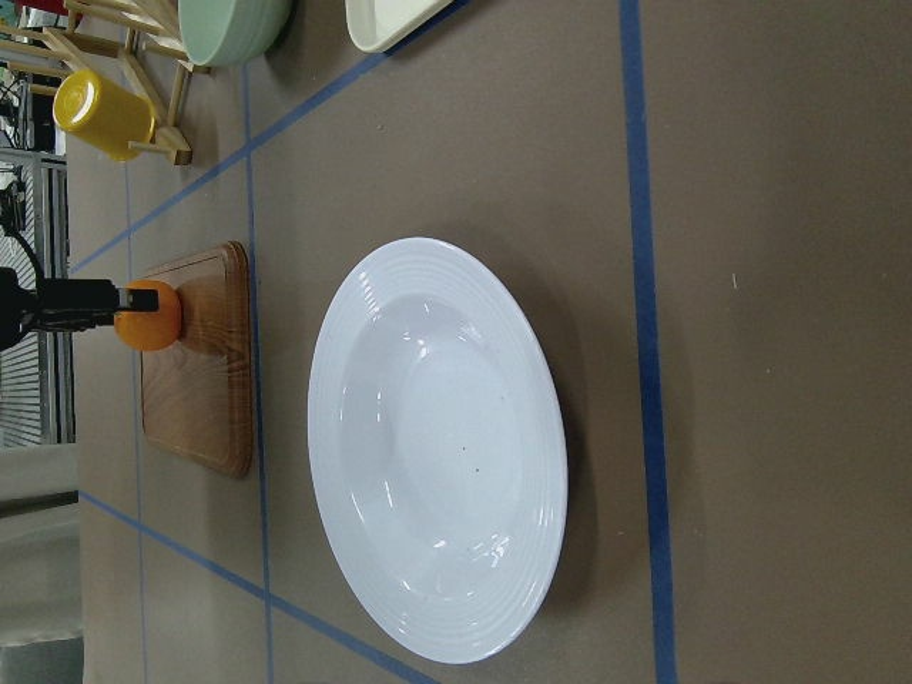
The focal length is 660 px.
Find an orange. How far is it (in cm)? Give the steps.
Position in the image: (147, 331)
Edge pixels: (136, 349), (164, 284)
Span in the image = √((164 − 136)² + (349 − 284)²) = 71 px
True span ≈ 7.3 cm
Distance = focal length × true span ÷ span in the image = 660 × 7.3 ÷ 71 = 67.9 cm
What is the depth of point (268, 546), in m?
0.577
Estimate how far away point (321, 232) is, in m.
0.495
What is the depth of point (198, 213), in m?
0.687
